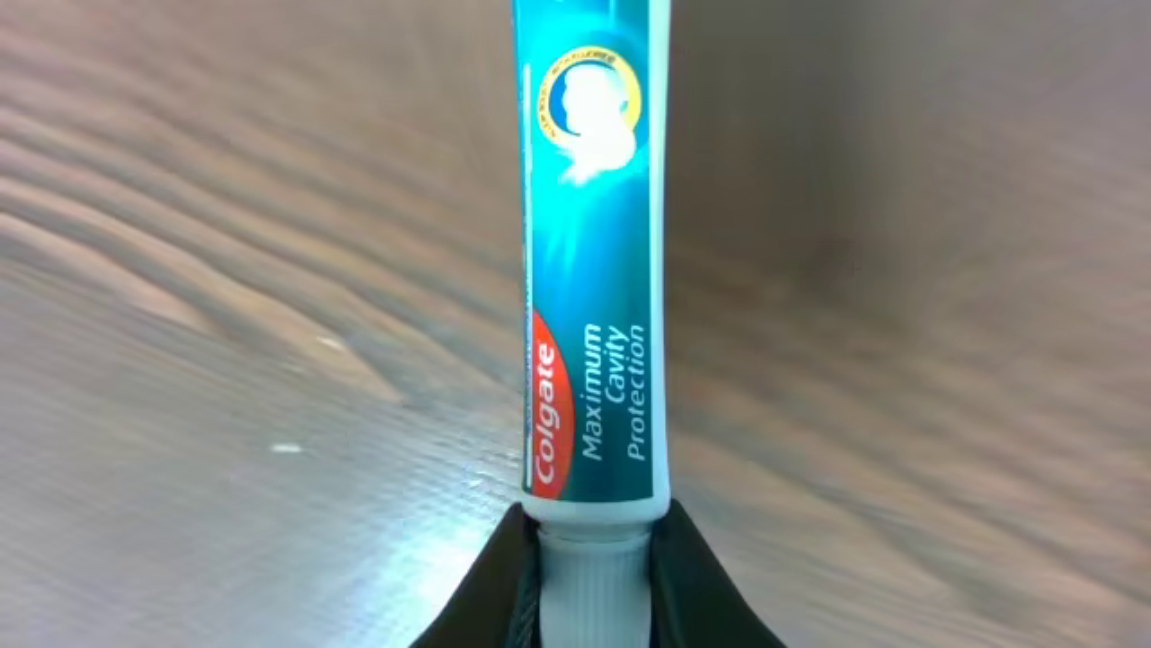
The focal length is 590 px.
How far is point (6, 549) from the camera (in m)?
0.165
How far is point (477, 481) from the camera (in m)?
0.160
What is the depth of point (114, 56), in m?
0.171
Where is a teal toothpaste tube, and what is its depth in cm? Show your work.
Pixel: (588, 42)
Opposite edges: (526, 324), (662, 324)
Size in pixels = 662 − 526 = 136 px
Actual size ≈ 1.8 cm
Depth = focal length × actual size / size in pixels = 590 × 1.8 / 136 = 7.8 cm
